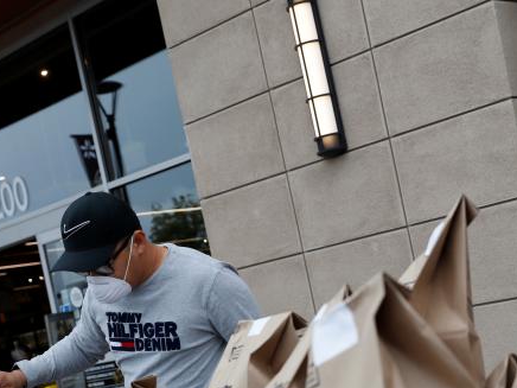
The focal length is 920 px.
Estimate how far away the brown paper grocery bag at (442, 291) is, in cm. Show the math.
Edges: (464, 195), (474, 379)
Physical size ≈ 33.7 cm
Size in pixels = sqrt((474 - 464)^2 + (379 - 195)^2) = 184 px
Distance from the camera = focal length * physical size / size in pixels = 920 * 33.7 / 184 = 168.5 cm
